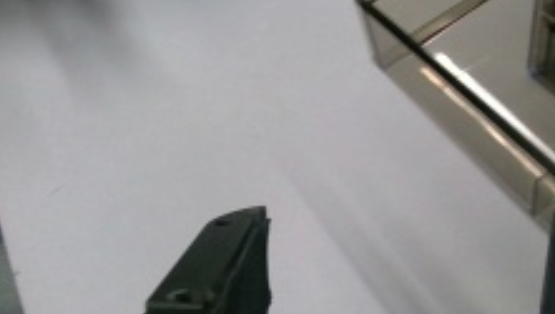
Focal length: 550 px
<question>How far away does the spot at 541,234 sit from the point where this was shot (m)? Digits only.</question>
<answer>0.199</answer>
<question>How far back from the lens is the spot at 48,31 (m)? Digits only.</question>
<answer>0.388</answer>
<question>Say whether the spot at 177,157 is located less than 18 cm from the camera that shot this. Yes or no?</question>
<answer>no</answer>
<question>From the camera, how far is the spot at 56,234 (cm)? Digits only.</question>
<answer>27.9</answer>
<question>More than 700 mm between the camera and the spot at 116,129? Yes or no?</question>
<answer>no</answer>
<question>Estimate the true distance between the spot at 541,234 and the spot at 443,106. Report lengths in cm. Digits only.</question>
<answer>8.7</answer>
